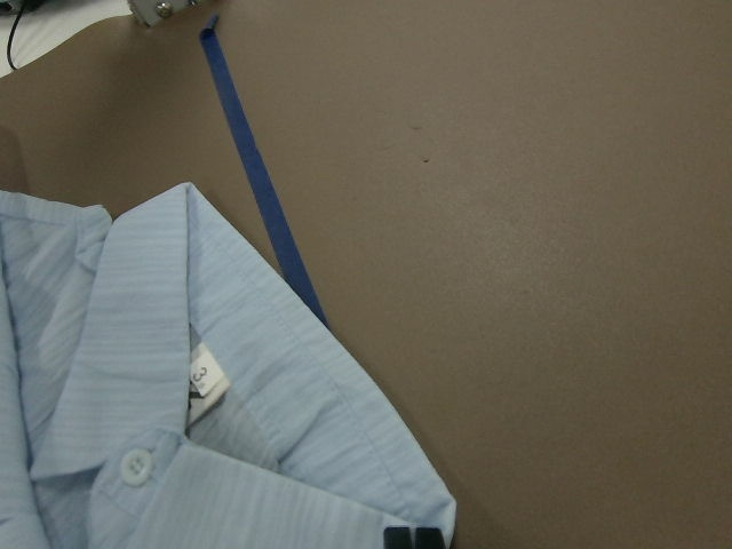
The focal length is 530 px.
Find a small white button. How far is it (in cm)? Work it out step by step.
Position in the image: (135, 468)
Edge pixels: (132, 484), (140, 449)
Size in the image = sqrt((140 - 132)^2 + (484 - 449)^2) = 36 px
Actual size ≈ 1.2 cm
Distance from the camera = focal length * actual size / size in the image = 530 * 1.2 / 36 = 17.7 cm
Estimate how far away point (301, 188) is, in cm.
24.4
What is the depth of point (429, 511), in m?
0.164
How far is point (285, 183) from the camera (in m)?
0.247
